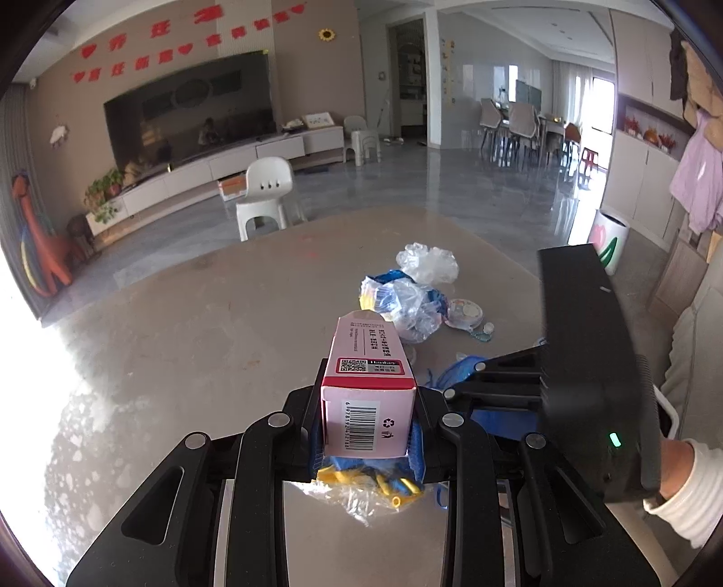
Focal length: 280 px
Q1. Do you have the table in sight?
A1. yes

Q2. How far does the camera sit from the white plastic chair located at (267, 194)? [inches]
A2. 52.3

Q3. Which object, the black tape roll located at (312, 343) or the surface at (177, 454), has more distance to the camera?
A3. no black tape roll in view

